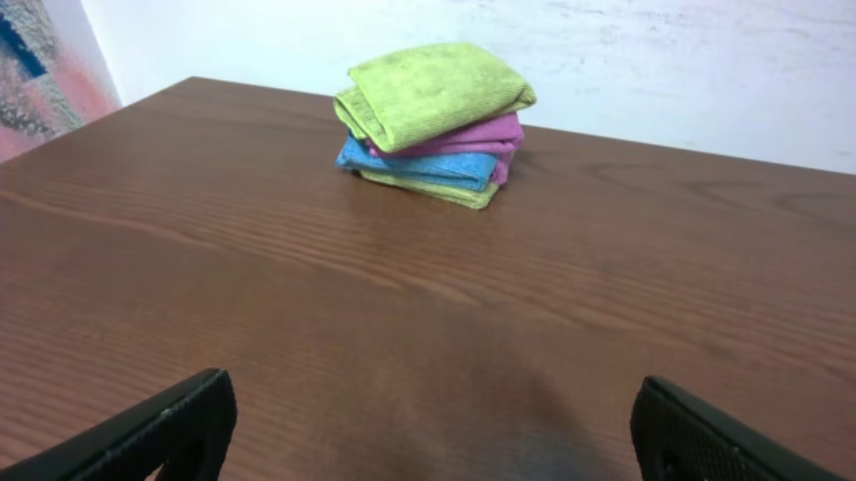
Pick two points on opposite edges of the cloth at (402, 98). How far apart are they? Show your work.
Physical size ≈ 16.5 cm
Edges: (341, 119), (506, 64)
Apparent size = √((506 − 341)² + (119 − 64)²) = 174 px
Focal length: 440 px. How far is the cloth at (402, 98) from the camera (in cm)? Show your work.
Distance from the camera = focal length × physical size / apparent size = 440 × 16.5 / 174 = 41.7 cm
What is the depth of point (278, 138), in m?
0.53
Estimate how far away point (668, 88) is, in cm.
56.3
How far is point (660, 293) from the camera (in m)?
0.35
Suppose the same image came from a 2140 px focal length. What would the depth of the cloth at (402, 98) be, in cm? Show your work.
Distance from the camera = focal length × physical size / apparent size = 2140 × 16.5 / 174 = 202.9 cm
